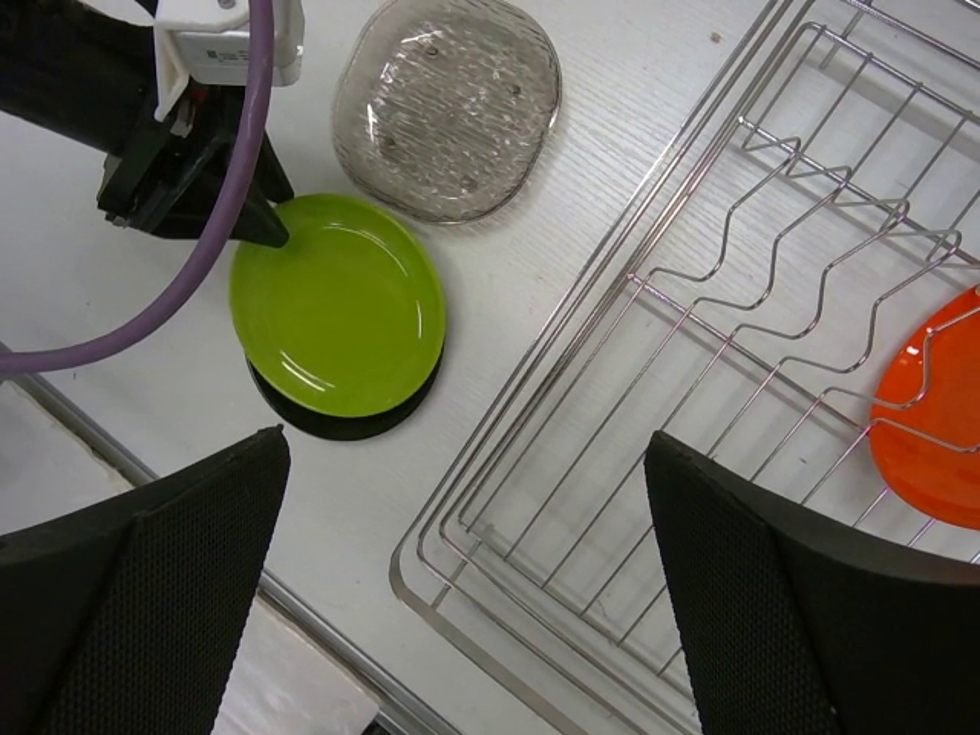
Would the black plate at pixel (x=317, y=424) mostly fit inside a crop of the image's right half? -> no
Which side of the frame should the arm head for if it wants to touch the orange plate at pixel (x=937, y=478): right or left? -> right
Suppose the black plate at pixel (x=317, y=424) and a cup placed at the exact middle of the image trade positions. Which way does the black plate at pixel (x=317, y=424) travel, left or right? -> right
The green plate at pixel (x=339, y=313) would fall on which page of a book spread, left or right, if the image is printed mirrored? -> right
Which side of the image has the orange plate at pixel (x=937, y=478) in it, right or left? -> right
